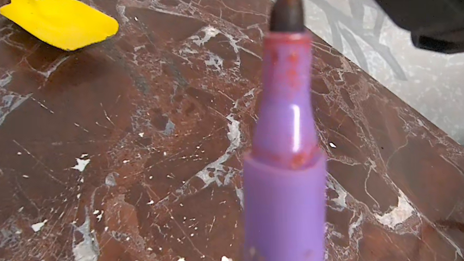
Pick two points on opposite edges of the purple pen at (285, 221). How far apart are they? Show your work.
Actual span ≈ 1.3 cm
Endpoints: (244, 221), (324, 221)
Span in pixels = 324 - 244 = 80 px
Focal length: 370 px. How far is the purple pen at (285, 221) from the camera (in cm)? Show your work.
Depth = focal length · actual span / span in pixels = 370 · 1.3 / 80 = 6.0 cm
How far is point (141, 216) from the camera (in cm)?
25.4
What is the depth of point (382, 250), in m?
0.33
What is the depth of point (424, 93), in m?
0.61
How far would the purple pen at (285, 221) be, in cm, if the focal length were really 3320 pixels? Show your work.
Depth = focal length · actual span / span in pixels = 3320 · 1.3 / 80 = 54.0 cm
